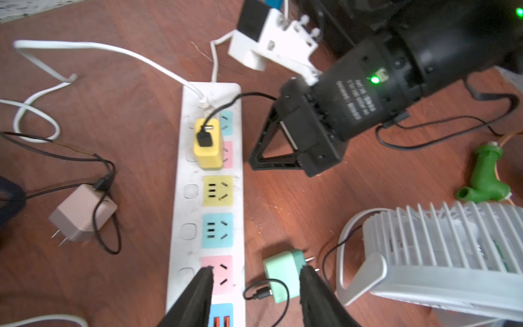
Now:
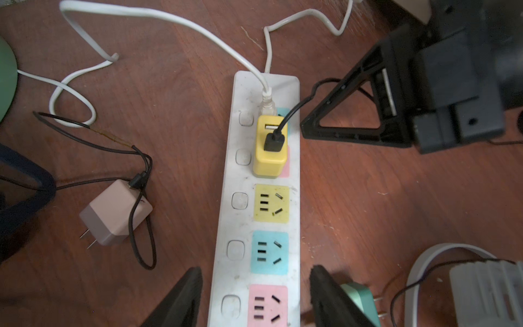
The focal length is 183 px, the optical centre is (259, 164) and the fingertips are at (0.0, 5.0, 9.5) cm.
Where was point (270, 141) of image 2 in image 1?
[200, 138]
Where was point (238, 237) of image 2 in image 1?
[190, 221]
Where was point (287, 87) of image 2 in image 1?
[230, 93]
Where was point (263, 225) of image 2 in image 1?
[211, 209]
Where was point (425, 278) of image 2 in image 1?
[350, 238]
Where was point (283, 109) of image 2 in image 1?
[226, 112]
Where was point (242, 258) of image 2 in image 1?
[194, 237]
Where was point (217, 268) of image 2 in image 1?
[173, 247]
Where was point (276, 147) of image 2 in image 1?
[208, 142]
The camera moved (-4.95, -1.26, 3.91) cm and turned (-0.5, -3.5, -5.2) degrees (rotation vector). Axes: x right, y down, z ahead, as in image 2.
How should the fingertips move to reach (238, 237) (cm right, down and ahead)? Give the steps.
In image 1: (190, 221)
Lens distortion: small
Without the rotation = (190, 221) rotated by (0.5, 3.5, 5.2) degrees = (198, 212)
Shift in x = 198 - 238 = -40 px
Pixels from centre = 198 - 259 = -61 px
Depth = (focal length · move right - pixels from centre · move ahead) / shift = (183 · (-4.95) - (-61) · 3.91) / (-40) = (-905.85 - (-238.51)) / (-40) = -667.34 / (-40) = 16.7 cm
Right of the camera ≈ -1.9 cm
Down from the camera ≈ 6.3 cm
Offset = (right, down, depth) - fingertips = (-1.9, 6.3, 16.7) - (0.0, 5.0, 9.5) = (-1.9, 1.3, 7.2) cm
Would closing now pinch that exact spot? no
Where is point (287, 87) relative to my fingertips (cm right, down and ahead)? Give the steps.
In image 1: (230, 93)
Lens distortion: small
Without the rotation = (230, 93) rotated by (0.5, 3.5, 5.2) degrees = (248, 90)
Shift in x = 248 - 287 = -39 px
Pixels from centre = 248 - 259 = -11 px
Depth = (focal length · move right - pixels from centre · move ahead) / shift = (183 · (-4.95) - (-11) · 3.91) / (-39) = (-905.85 - (-43.01)) / (-39) = -862.84 / (-39) = 22.1 cm
Right of the camera ≈ 3.5 cm
Down from the camera ≈ -8.7 cm
Offset = (right, down, depth) - fingertips = (3.5, -8.7, 22.1) - (0.0, 5.0, 9.5) = (3.5, -13.7, 12.6) cm
Would closing now pinch that exact spot? no
